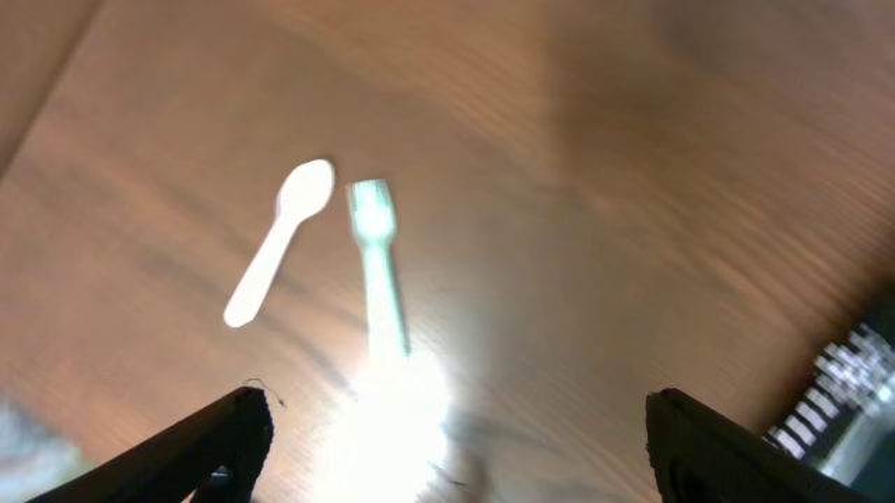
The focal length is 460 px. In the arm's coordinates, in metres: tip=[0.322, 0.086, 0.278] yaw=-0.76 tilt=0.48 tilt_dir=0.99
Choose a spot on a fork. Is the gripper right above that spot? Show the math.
Fork: at (374, 224)
Where the gripper would land: (480, 298)
Offset right in the image ≈ -0.092 m
Offset up in the image ≈ 0.062 m
Image right, in the arm's axes = (cos(yaw), sin(yaw)) = (cos(-0.76), sin(-0.76)) = (0.725, -0.689)
Image up, in the arm's axes = (-sin(yaw), cos(yaw)) = (0.689, 0.725)
Move = offset right × image right + offset up × image up = -0.092 × (0.725, -0.689) + 0.062 × (0.689, 0.725) = (-0.024, 0.108) m
Goal = tip + move = (0.322, 0.086) + (-0.024, 0.108) = (0.298, 0.194) m
Length of the move = √((-0.024)² + 0.108²) = 0.111 m
Lined up (within 0.02 m)? 0.111 ≥ 0.02, so no
